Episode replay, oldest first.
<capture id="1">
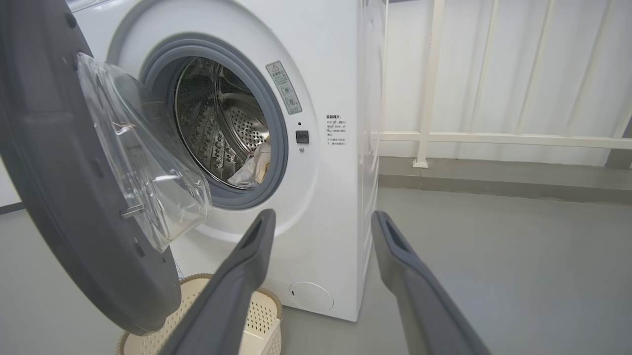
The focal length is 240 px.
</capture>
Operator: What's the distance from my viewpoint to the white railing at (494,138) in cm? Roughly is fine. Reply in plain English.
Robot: 102 cm, roughly.
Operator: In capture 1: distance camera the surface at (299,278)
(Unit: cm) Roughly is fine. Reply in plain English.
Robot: Depth: 50 cm.
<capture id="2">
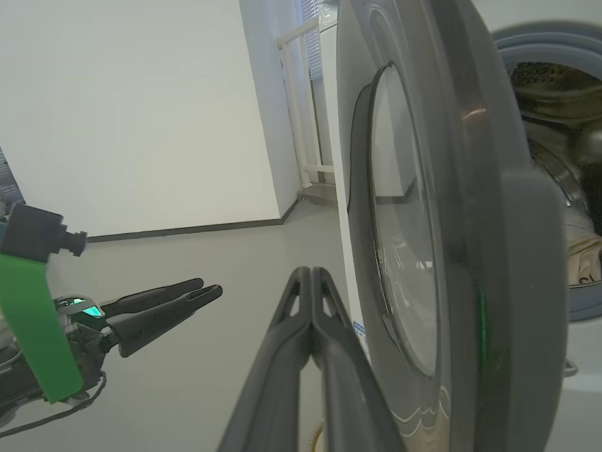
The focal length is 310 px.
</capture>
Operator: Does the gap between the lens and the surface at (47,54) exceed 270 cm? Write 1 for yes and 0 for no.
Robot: 0
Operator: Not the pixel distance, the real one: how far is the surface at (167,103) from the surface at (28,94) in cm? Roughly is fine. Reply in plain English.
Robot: Approximately 82 cm.
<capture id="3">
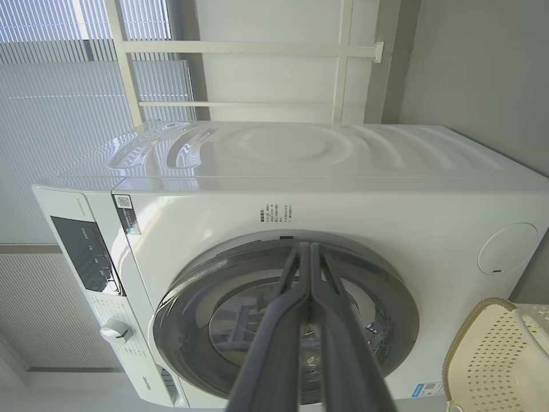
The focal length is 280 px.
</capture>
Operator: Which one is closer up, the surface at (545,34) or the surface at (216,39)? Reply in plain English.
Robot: Looks like the surface at (545,34).
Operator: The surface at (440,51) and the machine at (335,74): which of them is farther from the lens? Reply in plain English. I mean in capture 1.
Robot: My answer is the surface at (440,51).
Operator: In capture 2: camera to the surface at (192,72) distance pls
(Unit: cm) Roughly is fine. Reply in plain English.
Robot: 193 cm from the camera.
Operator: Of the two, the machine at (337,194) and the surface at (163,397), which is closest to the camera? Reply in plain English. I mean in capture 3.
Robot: The machine at (337,194) is in front.
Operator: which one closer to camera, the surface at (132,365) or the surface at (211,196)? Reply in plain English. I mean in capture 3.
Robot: The surface at (211,196), by the look of it.
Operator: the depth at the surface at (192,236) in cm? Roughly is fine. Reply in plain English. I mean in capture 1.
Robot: About 55 cm.
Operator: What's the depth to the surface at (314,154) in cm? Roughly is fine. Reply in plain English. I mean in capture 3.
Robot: It's roughly 46 cm from the lens.
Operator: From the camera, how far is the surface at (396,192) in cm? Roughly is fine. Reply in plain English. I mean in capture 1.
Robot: About 110 cm from the camera.
